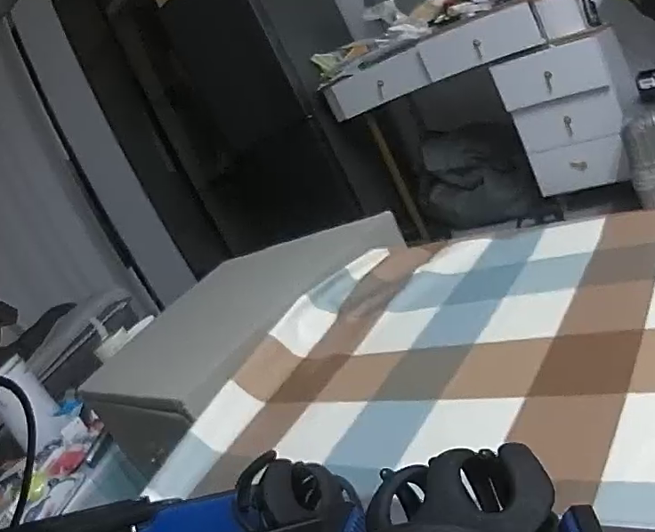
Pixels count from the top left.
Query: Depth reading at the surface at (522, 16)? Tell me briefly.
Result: Maybe 1.41 meters.
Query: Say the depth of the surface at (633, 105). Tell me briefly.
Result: Somewhere near 1.29 meters.
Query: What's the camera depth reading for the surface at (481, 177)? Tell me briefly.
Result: Depth: 1.89 meters.
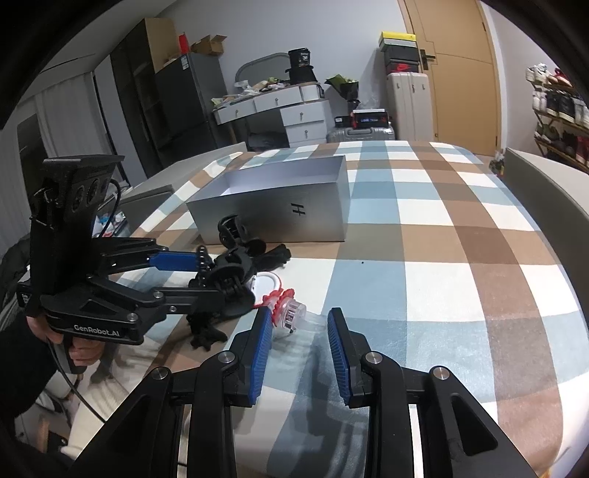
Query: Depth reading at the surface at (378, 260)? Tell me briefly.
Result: Maybe 0.20 meters.
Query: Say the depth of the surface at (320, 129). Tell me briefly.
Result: Somewhere near 1.58 meters.
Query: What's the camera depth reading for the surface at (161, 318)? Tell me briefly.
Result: Depth: 0.12 meters.
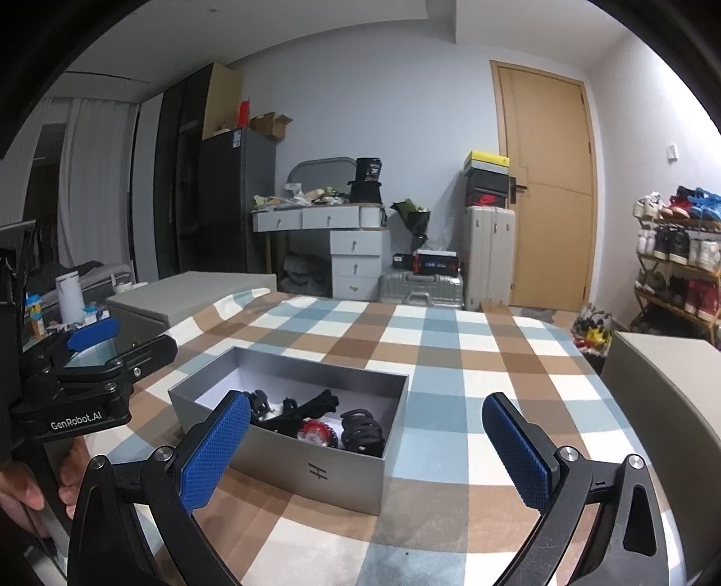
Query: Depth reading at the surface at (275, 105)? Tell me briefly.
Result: Maybe 1.94 meters.
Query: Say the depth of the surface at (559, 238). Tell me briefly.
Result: Somewhere near 1.79 meters.
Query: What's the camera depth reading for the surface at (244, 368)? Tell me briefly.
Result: Depth: 0.27 meters.
